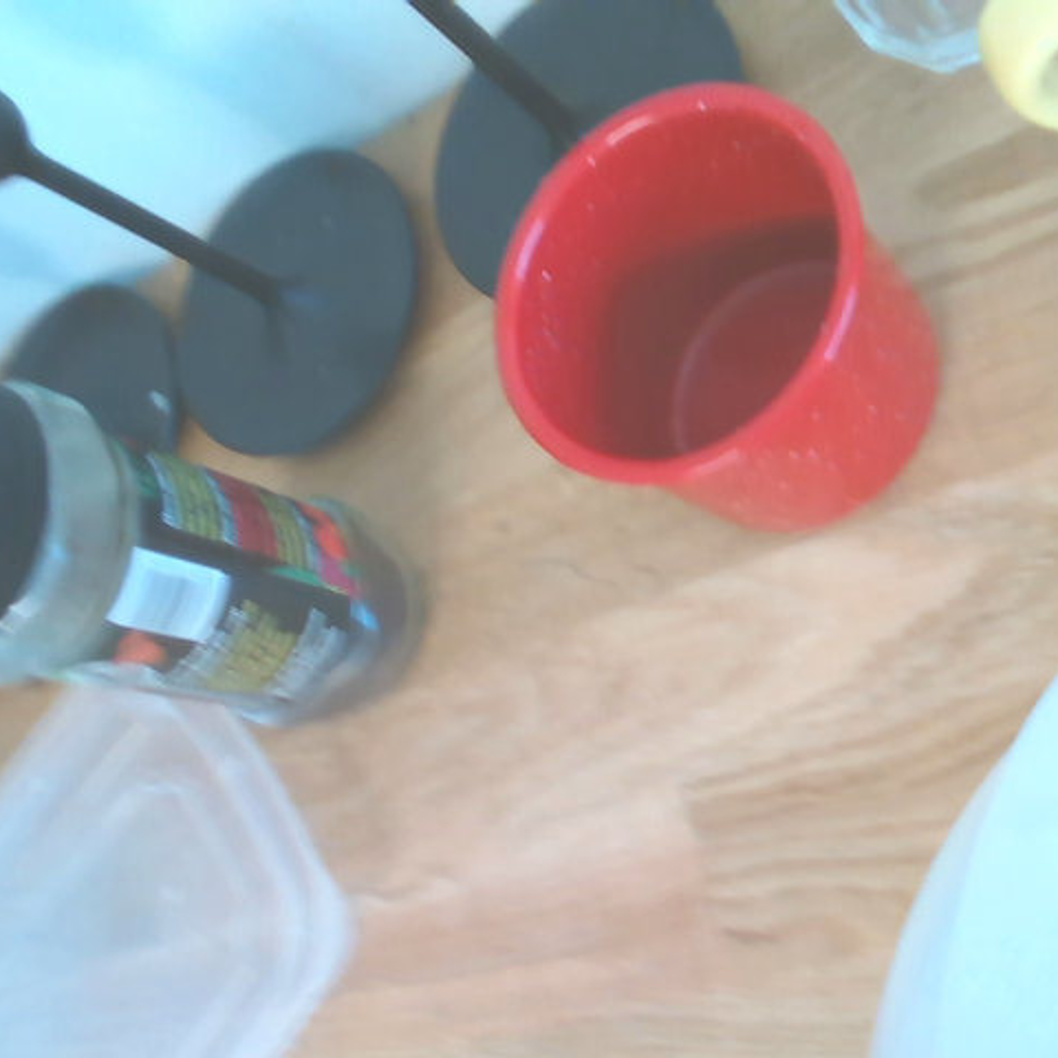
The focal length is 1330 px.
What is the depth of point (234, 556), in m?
0.329
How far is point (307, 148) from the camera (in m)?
0.469
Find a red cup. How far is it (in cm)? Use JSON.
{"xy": [715, 340], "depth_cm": 35.5}
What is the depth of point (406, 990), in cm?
36.8
